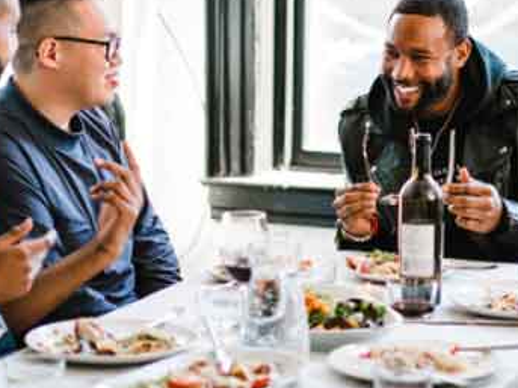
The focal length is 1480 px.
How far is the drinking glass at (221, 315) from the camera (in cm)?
239.8
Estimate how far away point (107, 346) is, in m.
2.227
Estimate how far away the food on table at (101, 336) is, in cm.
220.1
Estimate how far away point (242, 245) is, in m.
2.371
